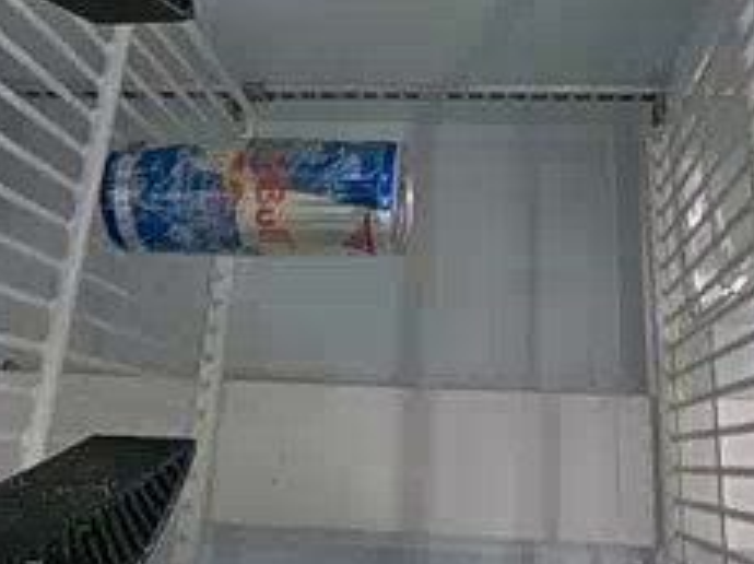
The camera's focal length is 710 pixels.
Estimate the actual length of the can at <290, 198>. 5.3 in.
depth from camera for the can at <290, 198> 11.9 in.
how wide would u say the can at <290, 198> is 1.9 in.
